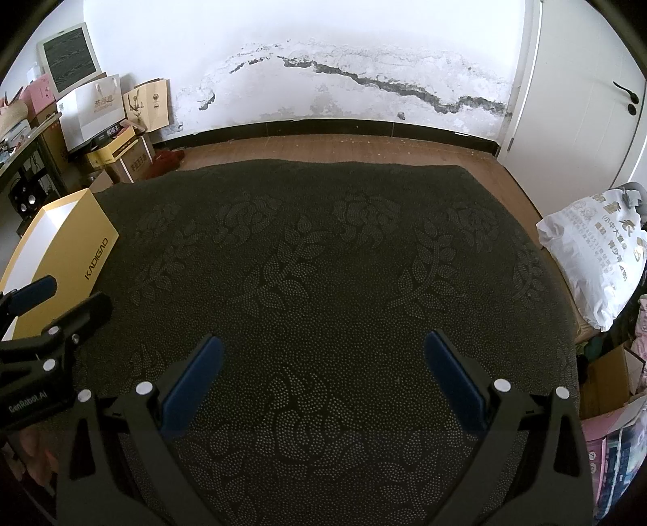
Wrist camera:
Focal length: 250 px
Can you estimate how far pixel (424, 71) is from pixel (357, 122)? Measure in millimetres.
556 mm
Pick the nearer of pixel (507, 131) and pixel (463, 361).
pixel (463, 361)
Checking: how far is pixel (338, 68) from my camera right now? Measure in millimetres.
1079 mm
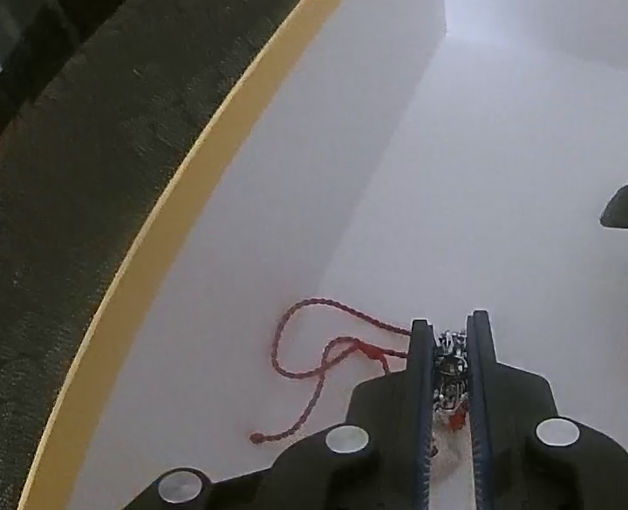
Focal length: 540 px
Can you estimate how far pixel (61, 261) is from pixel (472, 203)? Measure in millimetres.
222 mm
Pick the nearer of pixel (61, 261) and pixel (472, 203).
pixel (472, 203)
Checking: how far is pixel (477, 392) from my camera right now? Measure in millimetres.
91 mm
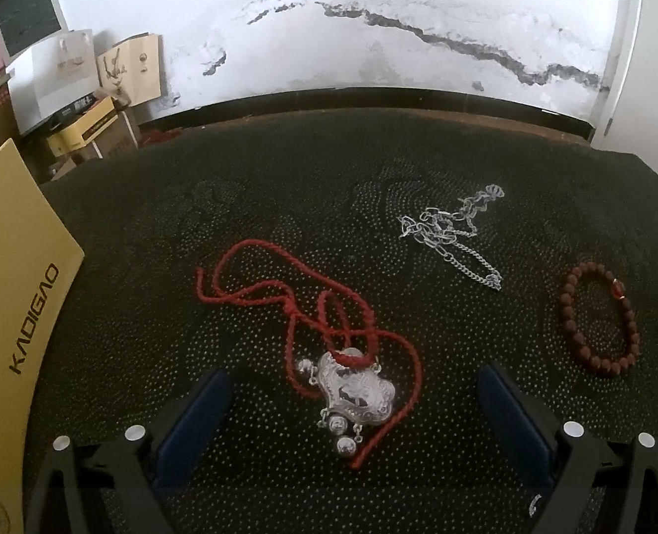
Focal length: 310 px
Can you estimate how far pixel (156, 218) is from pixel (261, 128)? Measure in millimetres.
129 mm
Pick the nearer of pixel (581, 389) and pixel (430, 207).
pixel (581, 389)
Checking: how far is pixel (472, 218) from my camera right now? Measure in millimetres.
163 mm
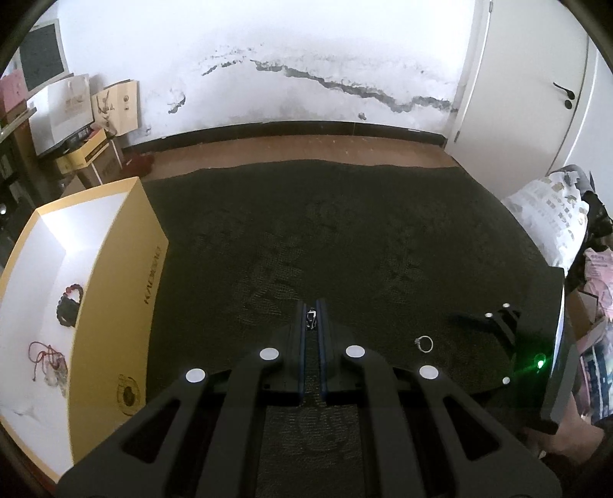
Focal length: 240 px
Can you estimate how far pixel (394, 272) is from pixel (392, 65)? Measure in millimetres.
1561 mm
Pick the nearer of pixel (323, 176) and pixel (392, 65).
pixel (323, 176)
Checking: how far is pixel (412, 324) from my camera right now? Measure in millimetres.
230 mm
